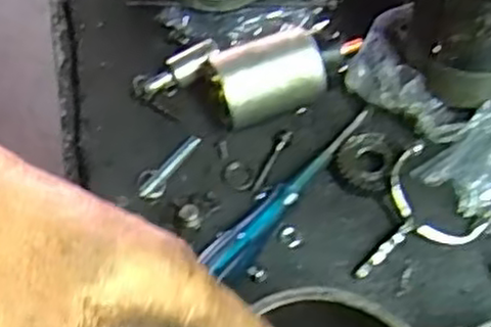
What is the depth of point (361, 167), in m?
0.489
